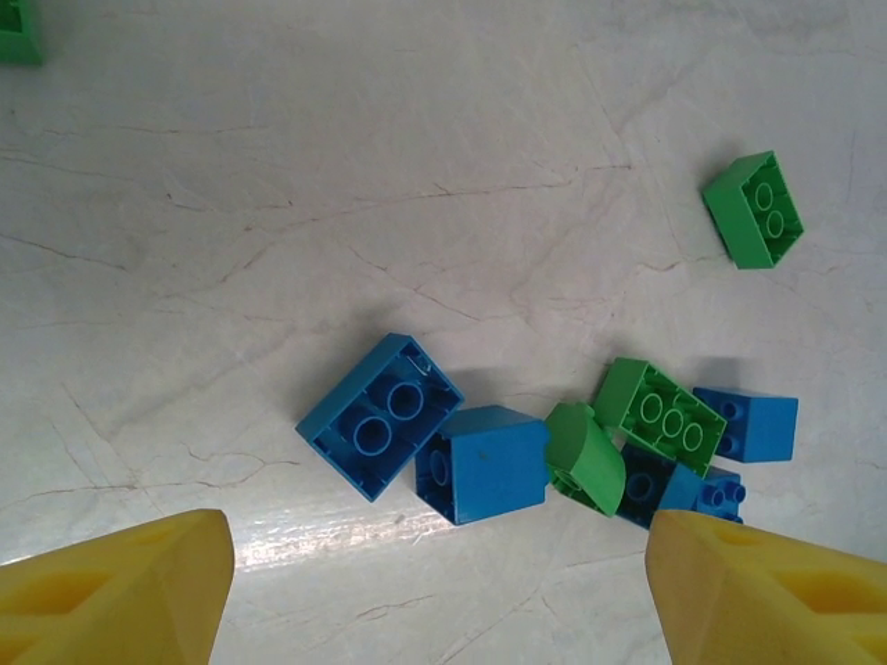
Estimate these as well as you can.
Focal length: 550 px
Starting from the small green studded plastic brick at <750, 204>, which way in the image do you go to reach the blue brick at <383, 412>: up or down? down
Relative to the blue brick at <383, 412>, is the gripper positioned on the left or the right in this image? right
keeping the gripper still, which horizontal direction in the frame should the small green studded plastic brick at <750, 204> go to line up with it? left
